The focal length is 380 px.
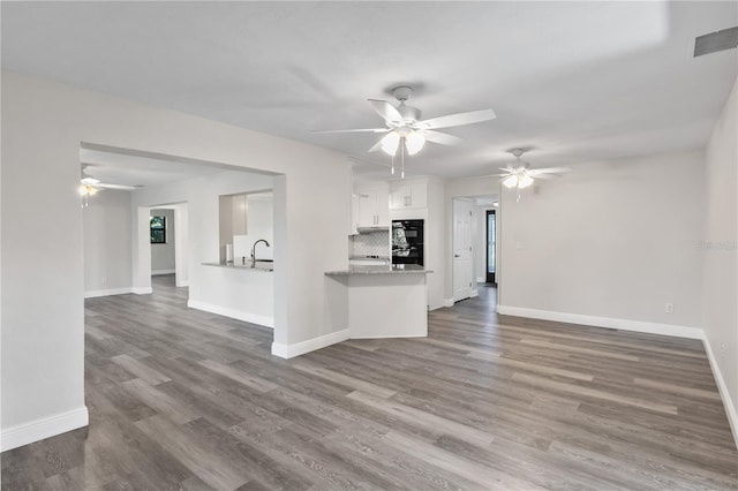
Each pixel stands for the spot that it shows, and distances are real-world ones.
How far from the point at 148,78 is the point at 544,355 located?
179 inches

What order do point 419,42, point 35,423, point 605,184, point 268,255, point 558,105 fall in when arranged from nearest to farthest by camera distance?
point 419,42, point 35,423, point 558,105, point 605,184, point 268,255

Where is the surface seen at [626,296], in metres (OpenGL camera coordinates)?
(3.61, -0.72, -5.27)

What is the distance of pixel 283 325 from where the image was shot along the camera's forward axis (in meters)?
4.25

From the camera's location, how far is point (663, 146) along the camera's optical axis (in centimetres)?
461

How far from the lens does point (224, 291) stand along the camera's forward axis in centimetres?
631

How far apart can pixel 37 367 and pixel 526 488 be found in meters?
3.17

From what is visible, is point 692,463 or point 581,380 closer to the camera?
point 692,463

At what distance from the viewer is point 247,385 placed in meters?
3.45

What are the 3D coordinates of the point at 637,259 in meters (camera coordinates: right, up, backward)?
(3.69, -0.20, -5.18)

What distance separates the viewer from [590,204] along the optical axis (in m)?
5.51

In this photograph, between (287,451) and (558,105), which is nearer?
(287,451)

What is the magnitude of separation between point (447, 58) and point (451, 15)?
448 mm

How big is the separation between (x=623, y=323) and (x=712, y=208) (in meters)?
2.11

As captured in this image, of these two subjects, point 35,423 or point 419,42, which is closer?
point 419,42

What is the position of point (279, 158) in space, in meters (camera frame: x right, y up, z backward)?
(-0.97, 0.95, -4.09)

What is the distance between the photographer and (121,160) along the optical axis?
17.2 ft

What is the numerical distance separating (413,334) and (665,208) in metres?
3.74

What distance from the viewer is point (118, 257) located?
8.59m

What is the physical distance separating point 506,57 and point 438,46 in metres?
0.45

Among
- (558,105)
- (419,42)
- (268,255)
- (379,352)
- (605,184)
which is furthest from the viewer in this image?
(268,255)

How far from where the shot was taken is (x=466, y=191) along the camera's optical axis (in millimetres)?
6969

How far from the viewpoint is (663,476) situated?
213 cm
